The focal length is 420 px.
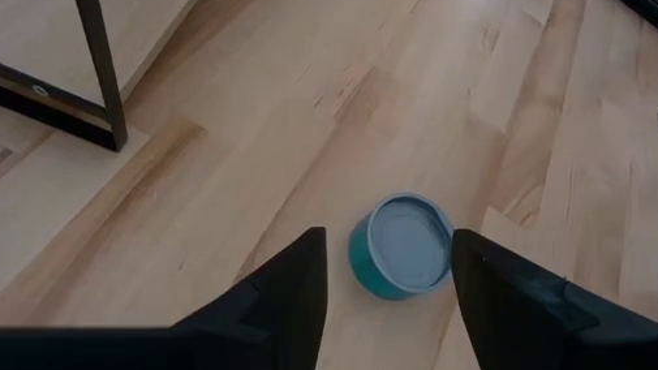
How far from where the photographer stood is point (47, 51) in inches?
9.04

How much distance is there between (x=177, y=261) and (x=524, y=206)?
276mm

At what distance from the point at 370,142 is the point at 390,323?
0.135 meters

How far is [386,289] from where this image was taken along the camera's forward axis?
10.51 inches

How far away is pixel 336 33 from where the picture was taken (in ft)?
1.191

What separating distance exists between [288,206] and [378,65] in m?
0.157

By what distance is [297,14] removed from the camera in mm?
357

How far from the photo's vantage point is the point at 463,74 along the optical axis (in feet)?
1.292

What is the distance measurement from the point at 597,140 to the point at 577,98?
51 millimetres

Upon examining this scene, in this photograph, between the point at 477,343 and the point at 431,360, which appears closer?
the point at 477,343

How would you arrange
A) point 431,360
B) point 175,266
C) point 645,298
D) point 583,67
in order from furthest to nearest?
point 583,67 → point 645,298 → point 431,360 → point 175,266

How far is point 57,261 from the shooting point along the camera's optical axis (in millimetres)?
234

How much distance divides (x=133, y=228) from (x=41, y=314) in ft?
0.195

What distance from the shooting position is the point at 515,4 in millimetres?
470

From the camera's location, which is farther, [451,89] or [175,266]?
[451,89]

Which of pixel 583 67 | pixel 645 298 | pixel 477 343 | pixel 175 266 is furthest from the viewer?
pixel 583 67

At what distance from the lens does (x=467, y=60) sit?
1.324ft

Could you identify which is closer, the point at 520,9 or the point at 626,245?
the point at 626,245

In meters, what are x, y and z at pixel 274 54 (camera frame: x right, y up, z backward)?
(-0.042, 0.103, -0.333)

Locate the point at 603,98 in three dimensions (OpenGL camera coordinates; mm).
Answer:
(311, 98, -452)

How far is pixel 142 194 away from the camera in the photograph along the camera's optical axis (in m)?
0.261

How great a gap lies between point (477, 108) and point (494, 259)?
32.7 centimetres

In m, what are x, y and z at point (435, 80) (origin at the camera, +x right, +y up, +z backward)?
(0.098, 0.096, -0.379)
